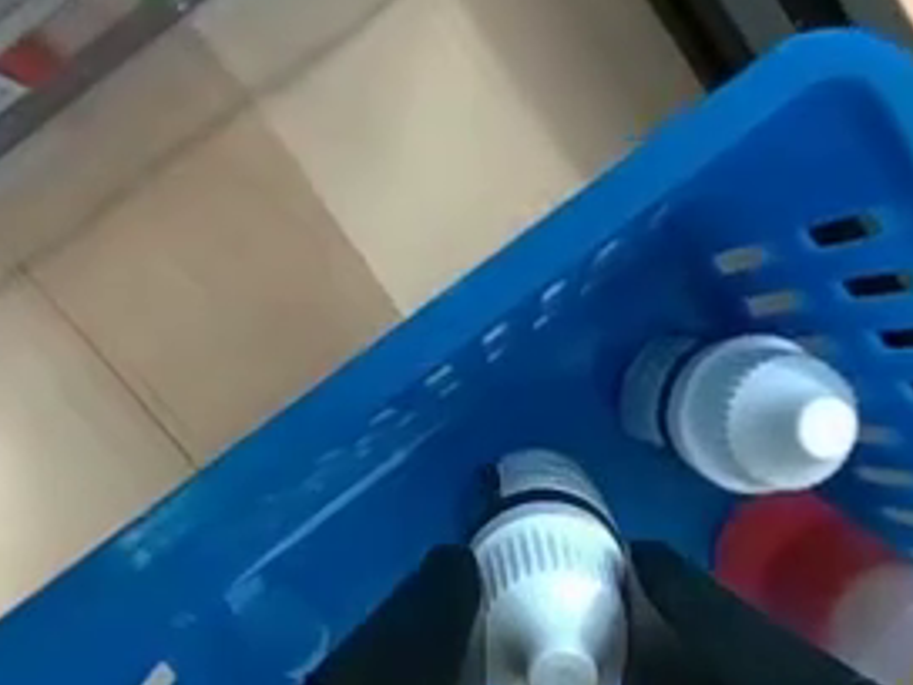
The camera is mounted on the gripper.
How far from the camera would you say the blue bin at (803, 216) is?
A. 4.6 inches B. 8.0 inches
A

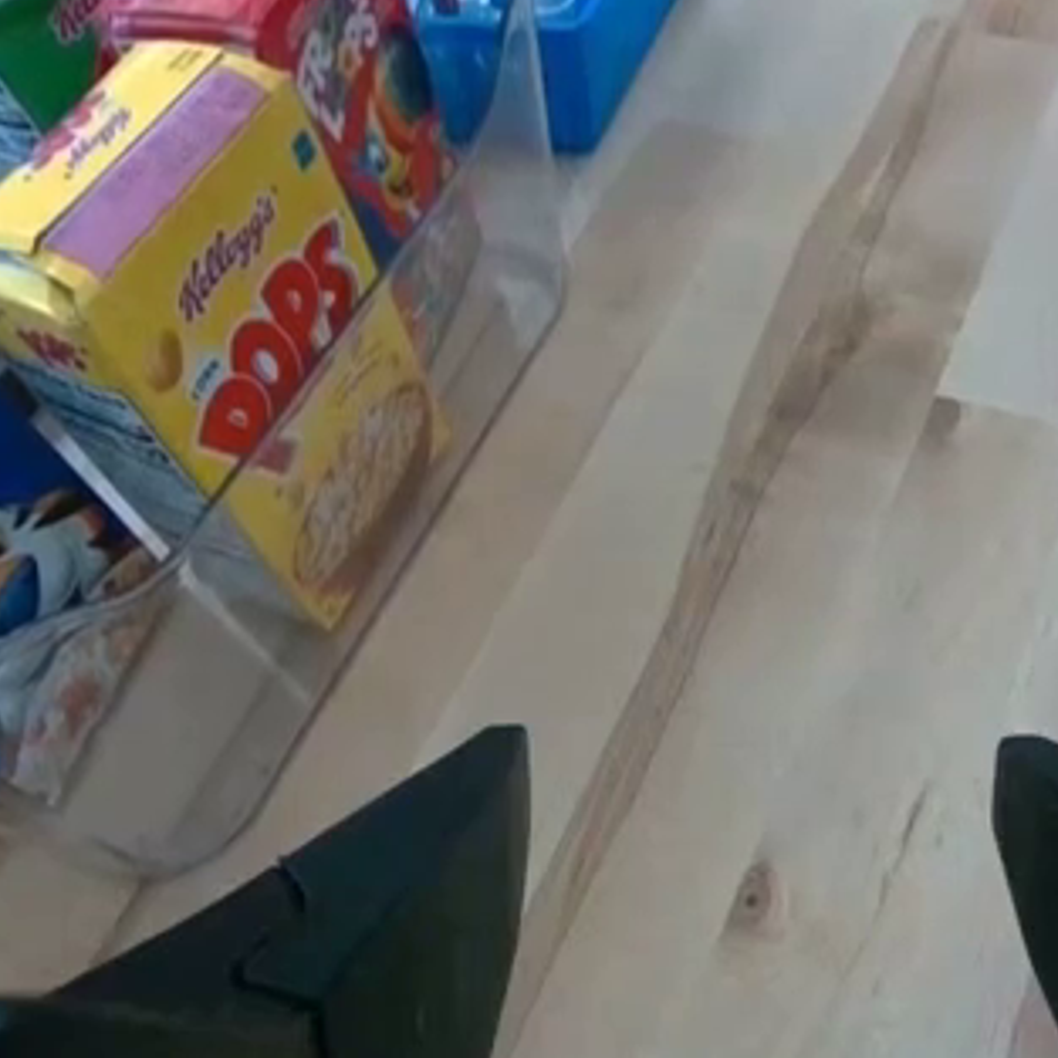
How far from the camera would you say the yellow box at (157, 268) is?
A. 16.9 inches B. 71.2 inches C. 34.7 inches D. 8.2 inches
D

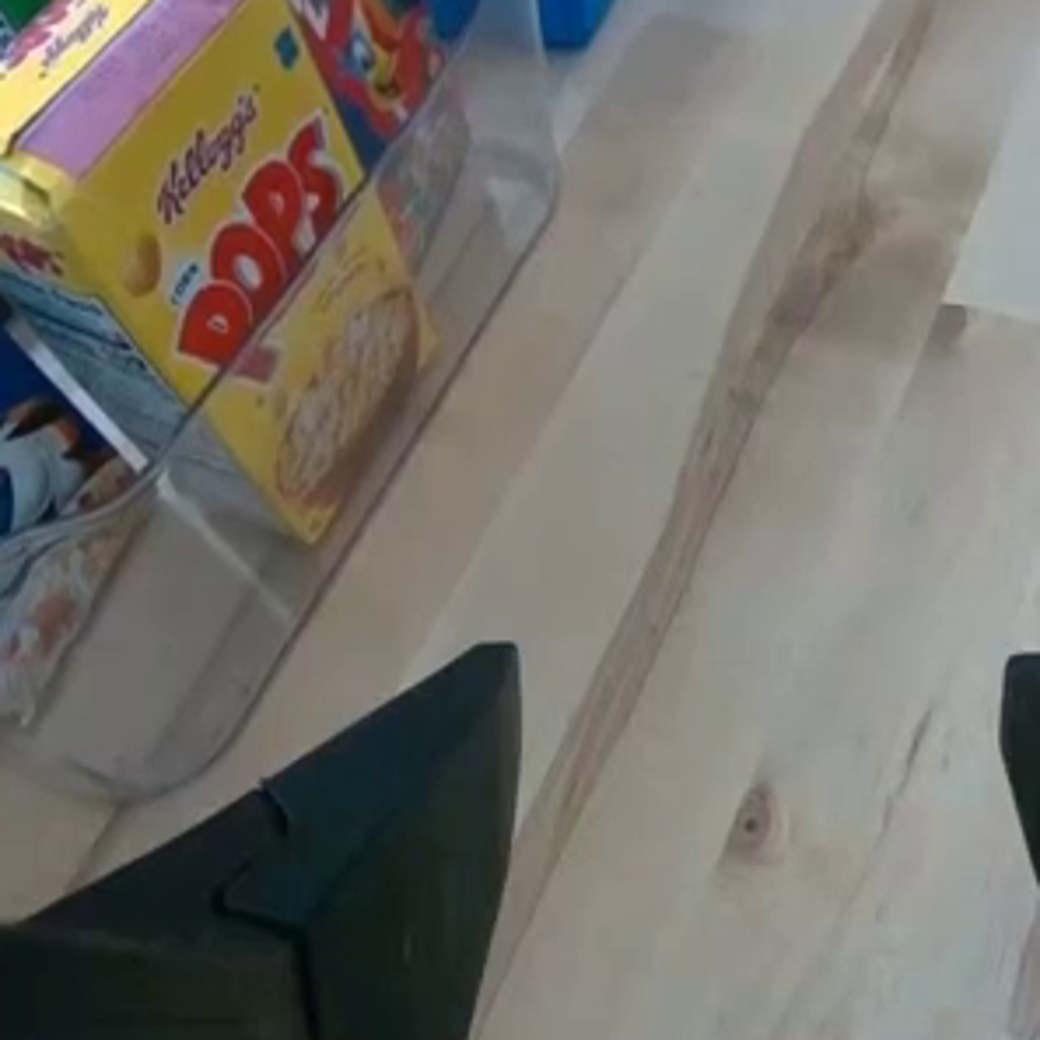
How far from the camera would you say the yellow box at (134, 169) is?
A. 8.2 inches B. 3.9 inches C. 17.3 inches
A

